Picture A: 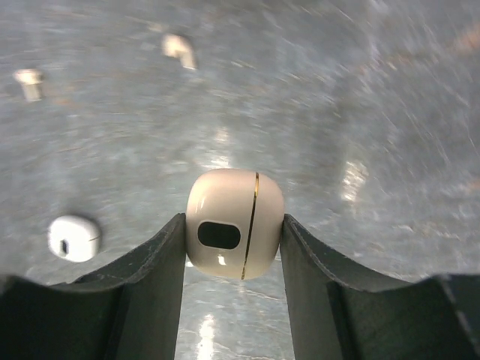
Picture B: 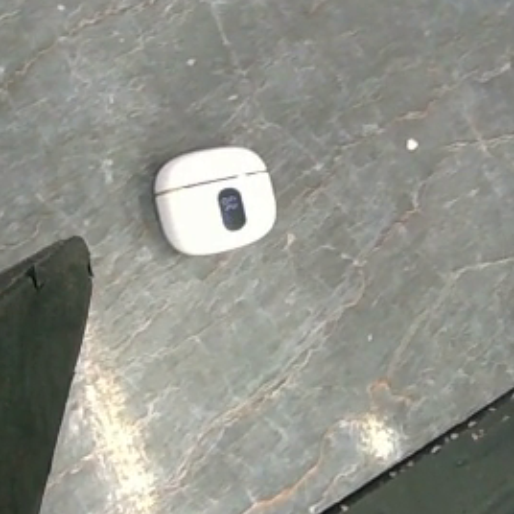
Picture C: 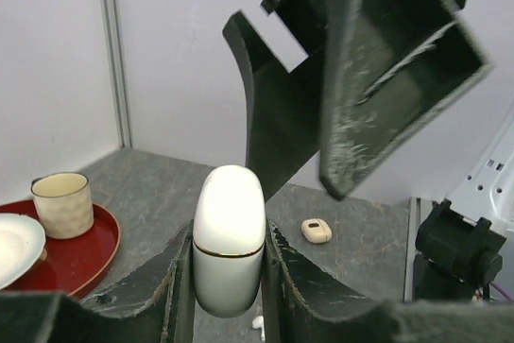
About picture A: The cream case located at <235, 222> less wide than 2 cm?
Nope
